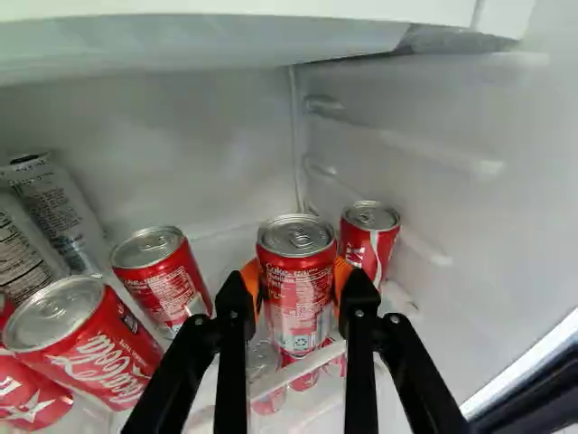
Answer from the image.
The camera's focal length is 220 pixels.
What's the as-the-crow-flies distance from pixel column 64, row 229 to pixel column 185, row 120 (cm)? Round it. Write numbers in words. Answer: twenty centimetres
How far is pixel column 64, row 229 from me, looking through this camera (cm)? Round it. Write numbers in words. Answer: twenty-two centimetres
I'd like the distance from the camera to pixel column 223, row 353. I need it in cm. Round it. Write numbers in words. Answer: ten centimetres
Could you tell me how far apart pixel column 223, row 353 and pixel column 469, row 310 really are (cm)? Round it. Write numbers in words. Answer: twenty centimetres
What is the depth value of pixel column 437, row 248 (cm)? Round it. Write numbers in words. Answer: nineteen centimetres
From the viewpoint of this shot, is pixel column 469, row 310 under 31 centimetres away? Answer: yes
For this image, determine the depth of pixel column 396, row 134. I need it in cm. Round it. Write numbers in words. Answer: twenty centimetres
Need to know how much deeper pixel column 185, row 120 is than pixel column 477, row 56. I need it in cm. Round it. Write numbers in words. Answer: eighteen centimetres
